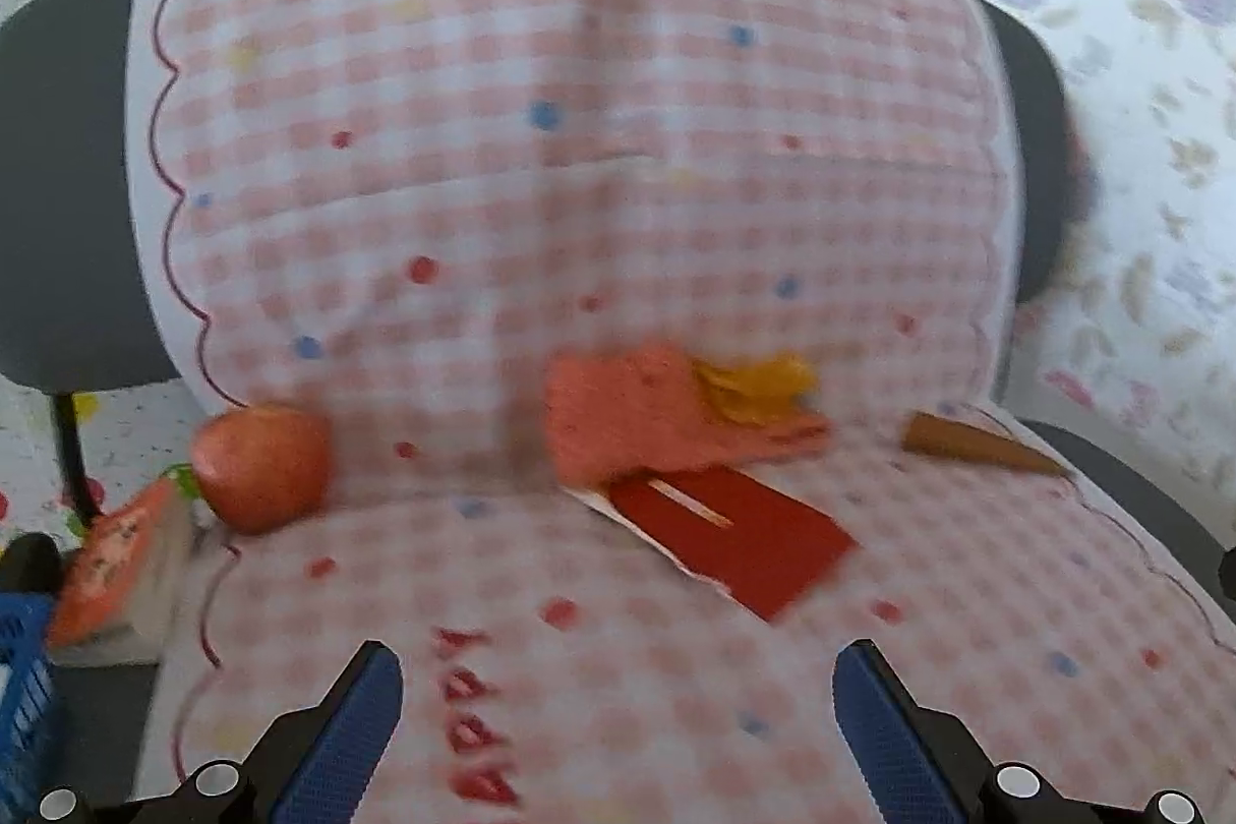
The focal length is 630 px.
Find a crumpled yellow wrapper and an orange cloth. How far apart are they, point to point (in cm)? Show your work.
Crumpled yellow wrapper: pixel (756, 387), depth ≈ 37.4 cm
Orange cloth: pixel (650, 418), depth ≈ 34.5 cm
Gap across the image ≈ 7.1 cm
Depth gap = 37.4 − 34.5 = 2.9 cm
Distance = √(gap across the image² + depth gap²) = √(7.1² + 2.9²) = 7.7 cm
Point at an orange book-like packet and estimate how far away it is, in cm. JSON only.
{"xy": [120, 566], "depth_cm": 23.6}
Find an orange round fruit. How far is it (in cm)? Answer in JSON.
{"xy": [262, 463], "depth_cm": 28.9}
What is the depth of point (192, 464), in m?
0.287
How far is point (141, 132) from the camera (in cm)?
21.8
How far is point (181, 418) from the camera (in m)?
0.437
